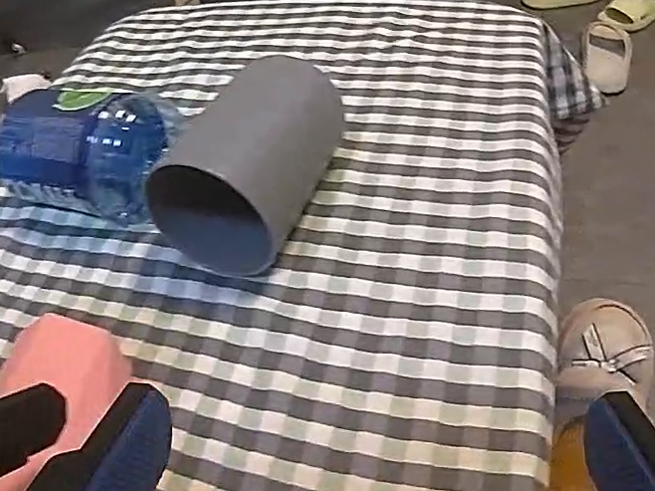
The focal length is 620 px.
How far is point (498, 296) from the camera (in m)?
0.271
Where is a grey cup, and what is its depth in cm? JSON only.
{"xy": [244, 167], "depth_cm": 25.6}
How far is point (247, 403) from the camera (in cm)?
24.3
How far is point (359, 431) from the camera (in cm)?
23.1
